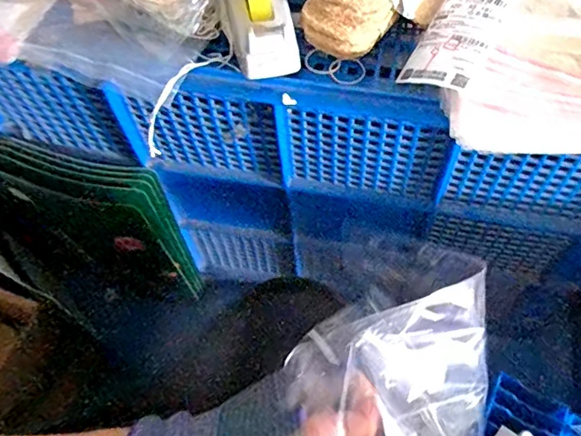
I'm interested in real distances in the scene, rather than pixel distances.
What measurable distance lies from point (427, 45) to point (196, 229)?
0.421m

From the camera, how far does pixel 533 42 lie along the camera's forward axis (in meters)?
0.427

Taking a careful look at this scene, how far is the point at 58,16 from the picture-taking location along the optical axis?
491mm

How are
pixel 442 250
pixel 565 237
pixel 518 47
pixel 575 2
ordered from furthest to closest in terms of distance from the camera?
pixel 442 250, pixel 565 237, pixel 575 2, pixel 518 47

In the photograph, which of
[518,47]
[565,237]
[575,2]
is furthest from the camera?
[565,237]

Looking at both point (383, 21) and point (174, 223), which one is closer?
point (383, 21)

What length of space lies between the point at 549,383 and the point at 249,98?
0.566m

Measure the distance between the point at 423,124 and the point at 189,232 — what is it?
0.406 m

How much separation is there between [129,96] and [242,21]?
13.2cm

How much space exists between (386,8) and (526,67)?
131mm

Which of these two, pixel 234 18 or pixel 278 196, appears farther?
pixel 278 196

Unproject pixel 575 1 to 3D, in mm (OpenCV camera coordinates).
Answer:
(293, -222, 488)

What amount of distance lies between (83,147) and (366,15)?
36.5 cm

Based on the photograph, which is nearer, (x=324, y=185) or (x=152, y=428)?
(x=152, y=428)

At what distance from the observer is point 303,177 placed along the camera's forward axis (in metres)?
0.577

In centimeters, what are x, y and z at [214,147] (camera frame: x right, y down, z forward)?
(-7.9, -7.6, 55.8)

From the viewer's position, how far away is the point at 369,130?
0.472 m

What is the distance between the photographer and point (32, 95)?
1.795 ft

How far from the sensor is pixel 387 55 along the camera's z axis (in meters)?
0.472

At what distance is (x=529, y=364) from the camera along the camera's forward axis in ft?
2.359

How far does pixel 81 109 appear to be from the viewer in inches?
21.70

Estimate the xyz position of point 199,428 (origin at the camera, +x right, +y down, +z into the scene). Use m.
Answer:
(-0.049, 0.116, 0.312)

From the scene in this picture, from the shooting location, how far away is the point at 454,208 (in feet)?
1.837
